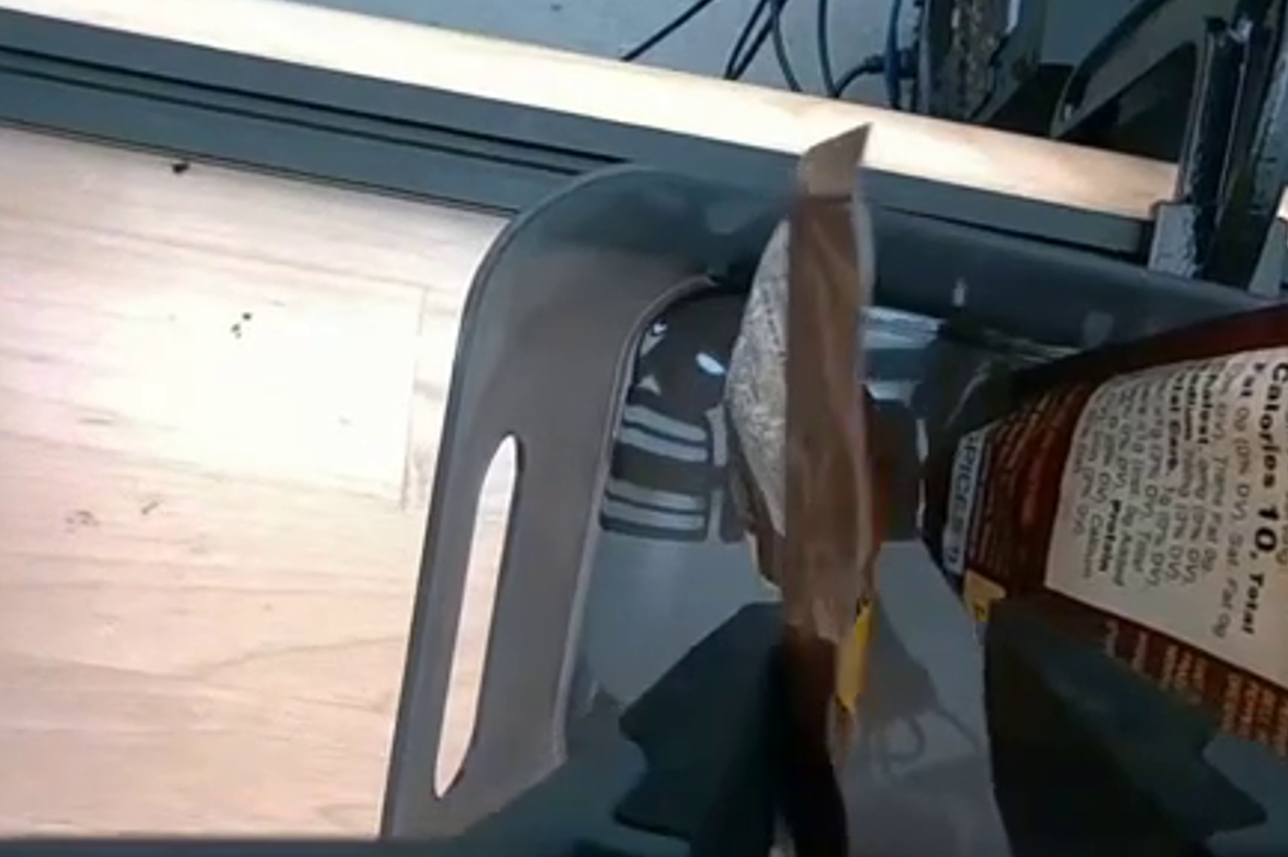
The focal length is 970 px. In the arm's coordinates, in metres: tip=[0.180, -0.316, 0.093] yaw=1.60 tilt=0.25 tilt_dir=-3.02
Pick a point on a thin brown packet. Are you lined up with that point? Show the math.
Thin brown packet: pixel (1164, 501)
Where the gripper would land: (847, 510)
Offset right in the picture: about 0.041 m
Offset up in the picture: about 0.013 m
Picture right, in the arm's axes = (cos(yaw), sin(yaw)) = (cos(1.60), sin(1.60)) = (-0.029, 1.000)
Picture up, in the arm's axes = (-sin(yaw), cos(yaw)) = (-1.000, -0.029)
Move = offset right * picture right + offset up * picture up = 0.041 * (-0.029, 1.000) + 0.013 * (-1.000, -0.029) = (-0.014, 0.041) m
New position = tip + move = (0.180, -0.316) + (-0.014, 0.041) = (0.166, -0.275) m
Length of the move = sqrt((-0.014)^2 + 0.041^2) = 0.043 m
Lined up (within 0.02 m)? 0.043 >= 0.02, so no
